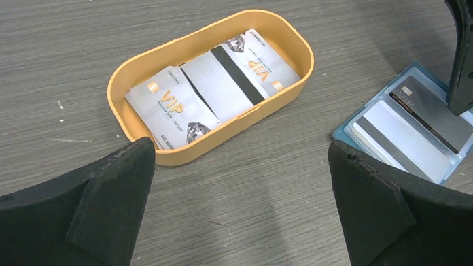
Q: Lateral offset, tool tip to the orange compartment box at pixel 187,47?
A: Left by 0.055 m.
Q: Give the horizontal offset in the image from the fingertips to the black VIP credit card at pixel 416,99.
A: Right by 0.186 m.
Q: how far do I still have to push forward to be even with the orange compartment box at pixel 187,47
A: 0.151 m.
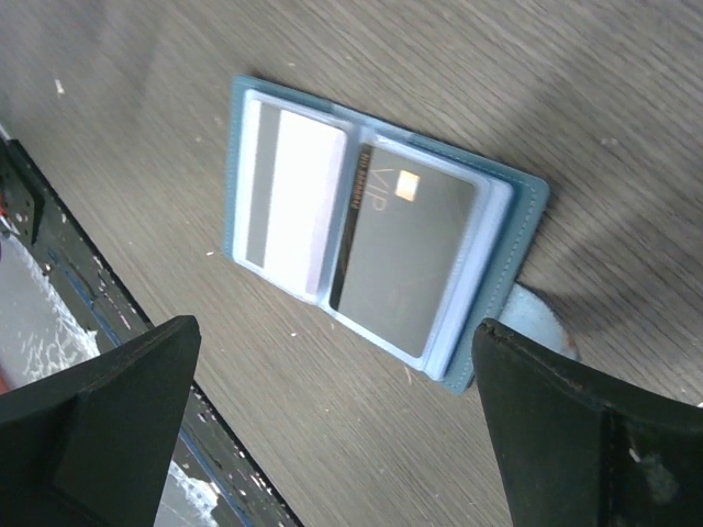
Q: Lateral offset, tool tip to the blue fold-over card holder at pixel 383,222?
A: Right by 0.021 m.
Q: Give the horizontal offset in the image from the fingertips to the black VIP credit card at pixel 413,202.
A: Right by 0.032 m.
Q: how far do I still have to push forward to be even with the blue fold-over card holder
A: 0.063 m.
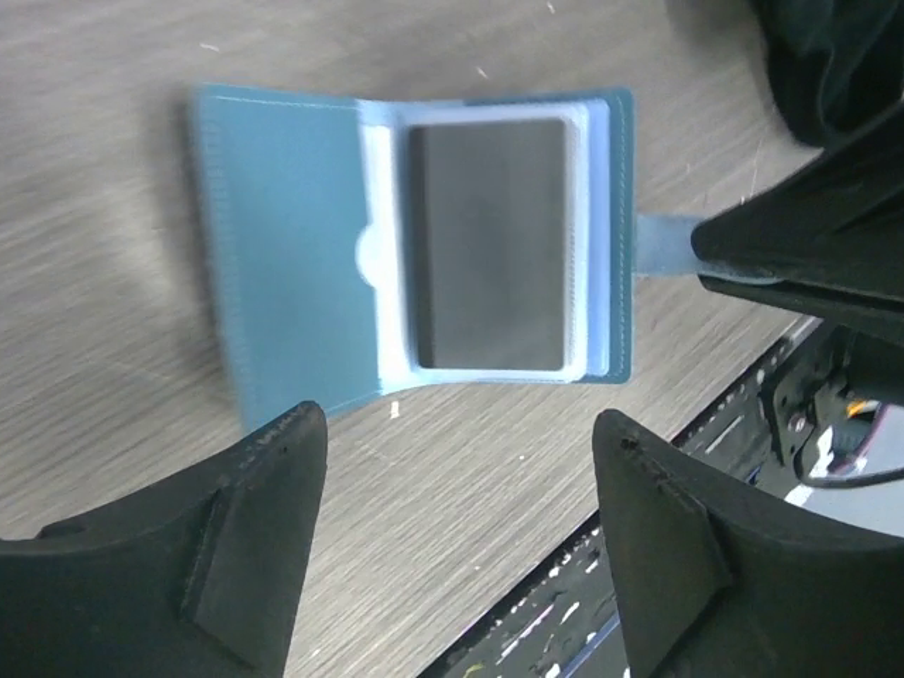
Q: Lateral offset, tool tip to the card holder at pixel 307,165?
A: Left by 0.048 m.
Q: how far do I still have to push forward to be even with the card holder at pixel 307,165
A: 0.083 m.
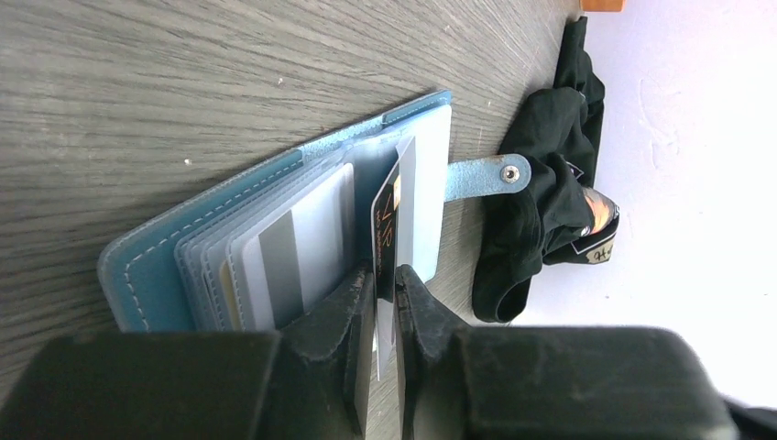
Q: Lateral offset, tool tip to the blue card holder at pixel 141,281?
A: Left by 0.043 m.
